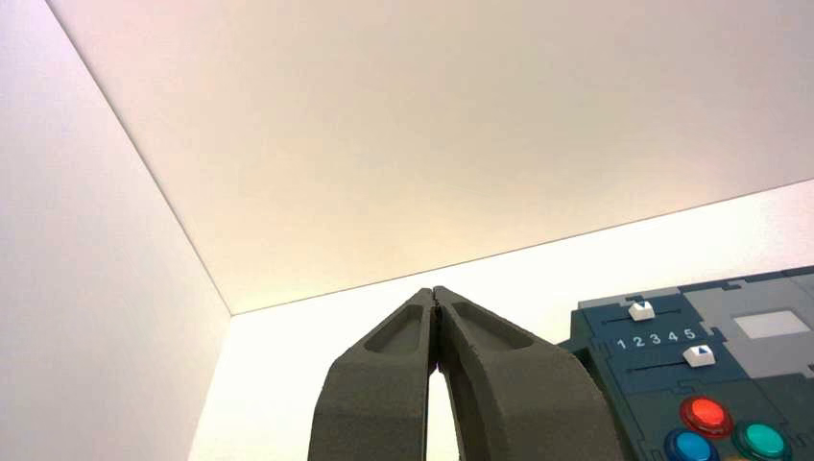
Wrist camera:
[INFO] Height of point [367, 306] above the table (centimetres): 0.0
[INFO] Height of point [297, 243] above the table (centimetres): 9.6
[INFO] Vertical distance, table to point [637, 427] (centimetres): 8.5
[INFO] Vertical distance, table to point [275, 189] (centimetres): 18.3
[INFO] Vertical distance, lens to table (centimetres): 42.0
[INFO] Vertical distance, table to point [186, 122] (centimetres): 29.1
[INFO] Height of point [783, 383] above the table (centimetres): 8.4
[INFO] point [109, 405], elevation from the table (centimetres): 12.1
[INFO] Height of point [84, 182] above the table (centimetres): 28.2
